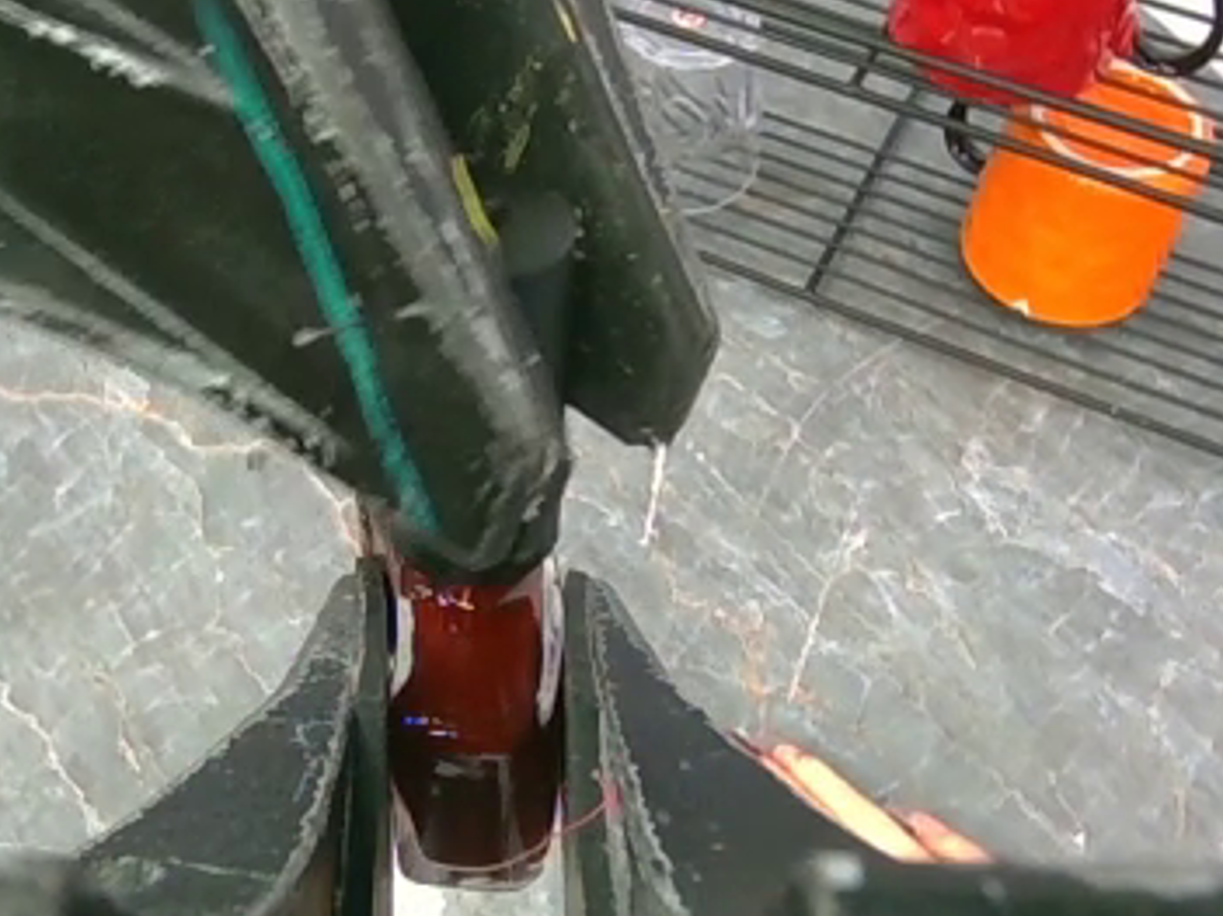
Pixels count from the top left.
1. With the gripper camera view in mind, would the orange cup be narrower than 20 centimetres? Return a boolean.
True
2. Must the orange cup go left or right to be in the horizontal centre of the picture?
Left
